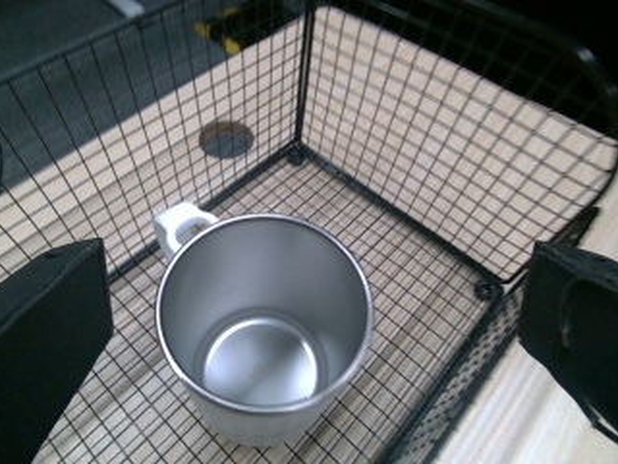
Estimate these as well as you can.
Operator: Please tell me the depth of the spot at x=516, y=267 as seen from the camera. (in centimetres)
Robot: Relative to the camera, the spot at x=516, y=267 sits at a depth of 31.5 cm.
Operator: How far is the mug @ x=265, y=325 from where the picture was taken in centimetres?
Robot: Looking through the camera, the mug @ x=265, y=325 is about 24.6 cm away.
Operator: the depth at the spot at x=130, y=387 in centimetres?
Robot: The estimated depth of the spot at x=130, y=387 from the camera is 24.0 cm.
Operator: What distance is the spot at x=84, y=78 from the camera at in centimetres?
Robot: In this image, the depth of the spot at x=84, y=78 is roughly 132.0 cm.
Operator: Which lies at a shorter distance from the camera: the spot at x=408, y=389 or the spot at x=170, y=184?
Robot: In the comparison between the spot at x=408, y=389 and the spot at x=170, y=184, the closer to the camera is the spot at x=408, y=389.
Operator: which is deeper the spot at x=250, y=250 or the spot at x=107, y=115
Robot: Of the spot at x=250, y=250 and the spot at x=107, y=115, the one farther from the camera is the spot at x=107, y=115.
